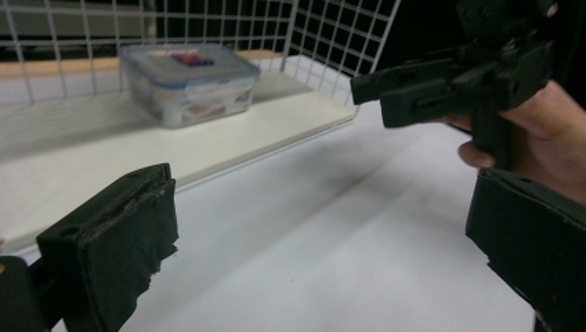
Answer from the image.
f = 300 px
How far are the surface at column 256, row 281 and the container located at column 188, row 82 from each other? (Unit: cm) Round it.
Measured in 3D, the distance from the surface at column 256, row 281 to the container located at column 188, row 82 is 18 centimeters.
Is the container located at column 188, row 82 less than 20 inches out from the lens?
Yes.
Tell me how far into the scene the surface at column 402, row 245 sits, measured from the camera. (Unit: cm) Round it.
In camera coordinates, the surface at column 402, row 245 has a depth of 26 centimeters.
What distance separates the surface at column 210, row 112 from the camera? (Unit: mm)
The surface at column 210, row 112 is at a depth of 311 millimeters.
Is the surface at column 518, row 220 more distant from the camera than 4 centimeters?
Yes.
